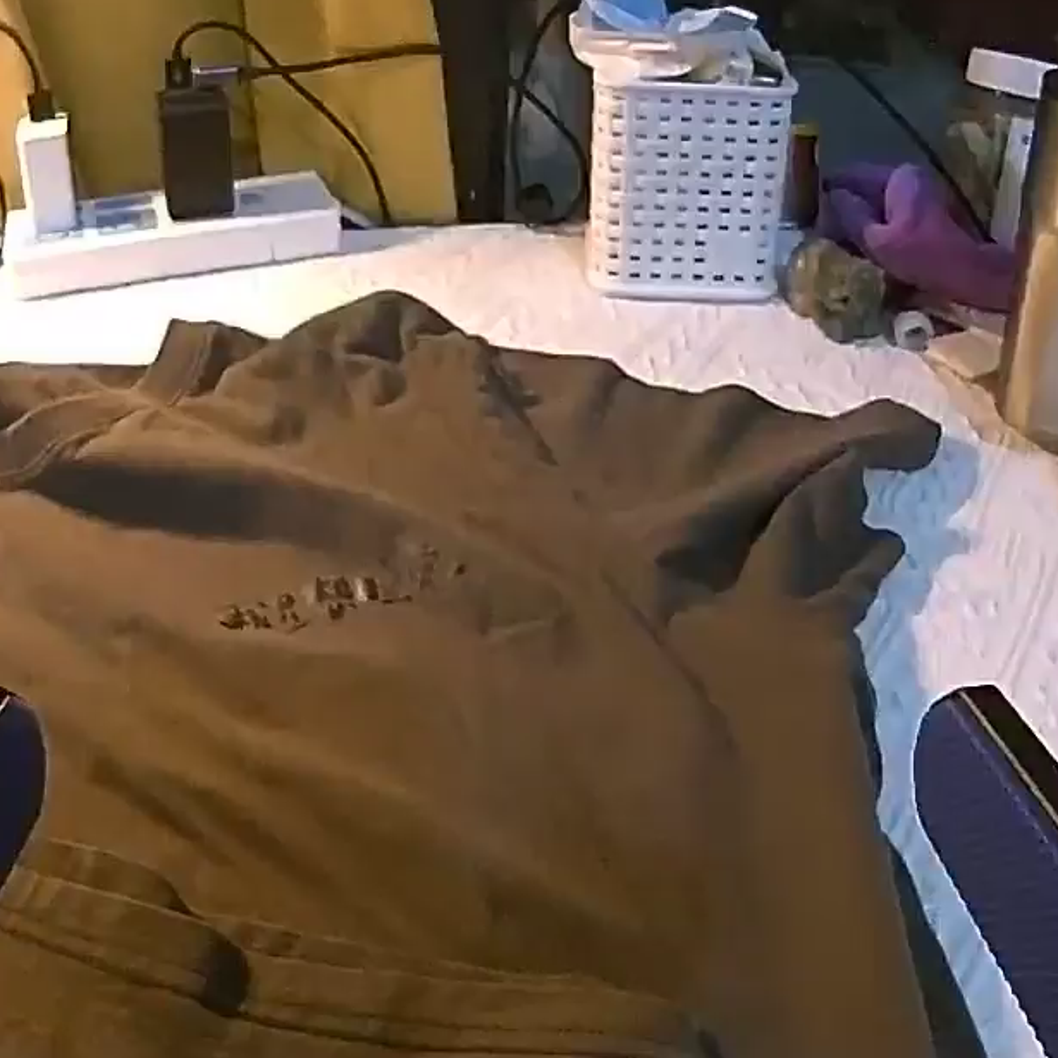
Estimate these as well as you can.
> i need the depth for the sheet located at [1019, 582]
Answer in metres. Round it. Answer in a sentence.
In this image, the depth of the sheet located at [1019, 582] is roughly 0.35 metres.
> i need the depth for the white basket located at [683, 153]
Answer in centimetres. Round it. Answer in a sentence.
The white basket located at [683, 153] lies at roughly 50 centimetres from the camera.
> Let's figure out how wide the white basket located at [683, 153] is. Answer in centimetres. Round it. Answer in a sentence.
Measured across, the white basket located at [683, 153] comes to 10 centimetres.
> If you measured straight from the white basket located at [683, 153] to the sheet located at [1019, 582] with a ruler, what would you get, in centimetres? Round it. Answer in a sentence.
Going straight from the white basket located at [683, 153] to the sheet located at [1019, 582] covers 26 centimetres.
